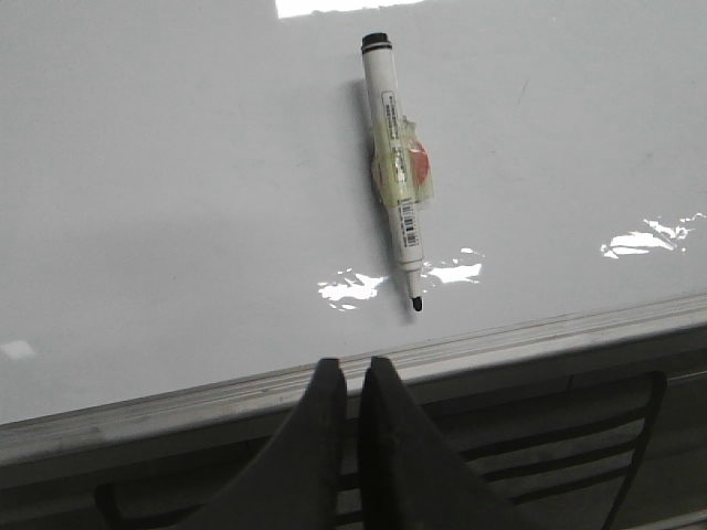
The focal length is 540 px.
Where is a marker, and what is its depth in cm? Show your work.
Pixel: (396, 184)
Endpoints: (373, 33), (416, 310)
Apparent size = sqrt((416 - 373)^2 + (310 - 33)^2) = 280 px
Physical size ≈ 13.3 cm
Depth = focal length * physical size / apparent size = 540 * 13.3 / 280 = 25.6 cm
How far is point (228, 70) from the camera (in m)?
0.27
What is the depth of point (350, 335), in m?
0.28
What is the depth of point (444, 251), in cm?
28.7
